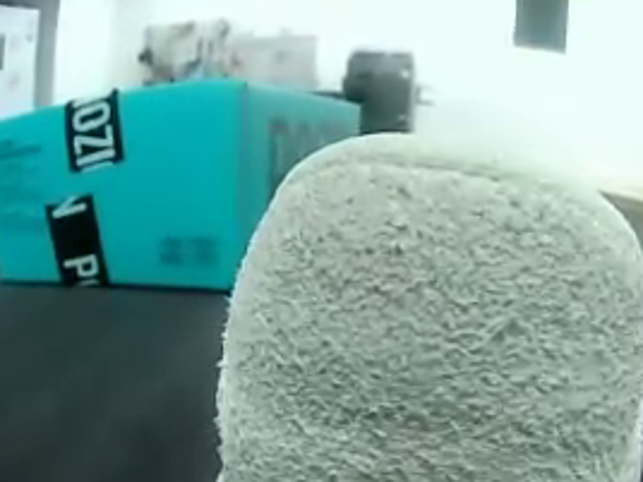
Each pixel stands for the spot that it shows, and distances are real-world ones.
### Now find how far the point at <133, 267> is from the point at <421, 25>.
Roughly 298.3 cm

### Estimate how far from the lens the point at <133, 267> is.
Roughly 39.2 cm

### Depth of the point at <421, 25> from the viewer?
Roughly 293.4 cm

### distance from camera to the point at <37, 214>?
Roughly 40.6 cm

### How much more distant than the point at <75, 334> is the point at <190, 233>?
Roughly 6.6 cm

